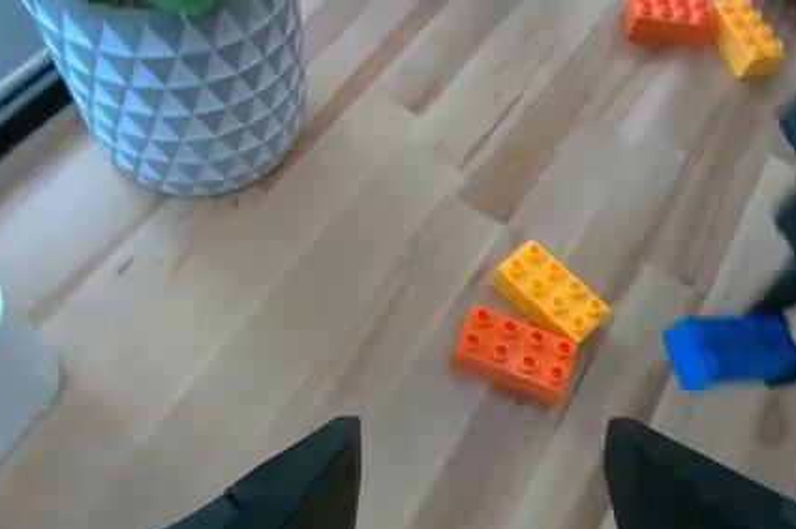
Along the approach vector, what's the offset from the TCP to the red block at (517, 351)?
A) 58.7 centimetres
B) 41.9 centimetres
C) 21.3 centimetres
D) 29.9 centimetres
C)
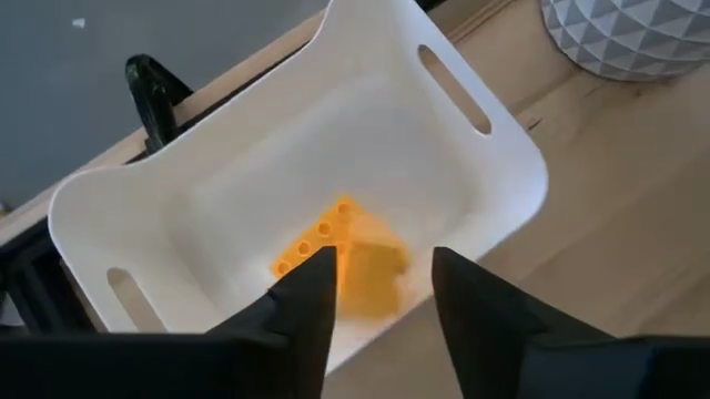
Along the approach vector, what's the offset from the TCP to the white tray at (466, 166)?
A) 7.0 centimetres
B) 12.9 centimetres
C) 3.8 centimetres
B)
